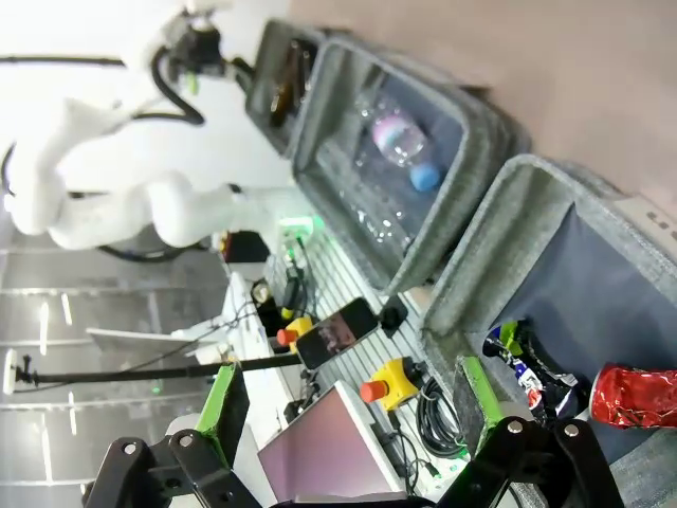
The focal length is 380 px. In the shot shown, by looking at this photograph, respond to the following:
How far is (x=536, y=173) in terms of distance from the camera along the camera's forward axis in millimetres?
281

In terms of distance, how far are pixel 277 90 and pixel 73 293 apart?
8.754ft

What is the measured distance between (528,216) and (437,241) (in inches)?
3.60

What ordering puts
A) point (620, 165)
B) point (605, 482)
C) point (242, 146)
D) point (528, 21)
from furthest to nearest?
point (242, 146)
point (528, 21)
point (620, 165)
point (605, 482)

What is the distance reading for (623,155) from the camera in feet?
0.854

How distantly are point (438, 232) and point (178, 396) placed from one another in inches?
94.76

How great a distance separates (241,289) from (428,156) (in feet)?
2.677

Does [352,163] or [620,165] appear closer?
[620,165]

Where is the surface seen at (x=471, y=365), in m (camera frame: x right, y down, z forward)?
(0.047, 0.037, 0.130)

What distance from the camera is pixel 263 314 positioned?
108.1 cm

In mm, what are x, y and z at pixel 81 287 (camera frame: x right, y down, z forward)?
(-2005, 202, 2538)

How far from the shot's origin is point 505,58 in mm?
356

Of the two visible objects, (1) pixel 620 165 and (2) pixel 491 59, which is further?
(2) pixel 491 59

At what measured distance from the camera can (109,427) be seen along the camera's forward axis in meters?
1.996

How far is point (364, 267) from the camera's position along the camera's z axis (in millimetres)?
445

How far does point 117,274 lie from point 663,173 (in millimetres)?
3233

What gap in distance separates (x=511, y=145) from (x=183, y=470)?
38.0 centimetres

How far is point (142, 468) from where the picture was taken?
0.282 ft

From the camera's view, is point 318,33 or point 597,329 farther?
point 318,33

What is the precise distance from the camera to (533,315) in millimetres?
340

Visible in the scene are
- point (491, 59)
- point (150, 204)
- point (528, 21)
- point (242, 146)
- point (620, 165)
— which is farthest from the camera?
point (242, 146)

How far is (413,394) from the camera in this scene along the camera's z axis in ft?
2.110

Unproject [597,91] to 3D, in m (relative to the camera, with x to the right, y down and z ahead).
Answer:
(0.237, -0.156, 0.274)
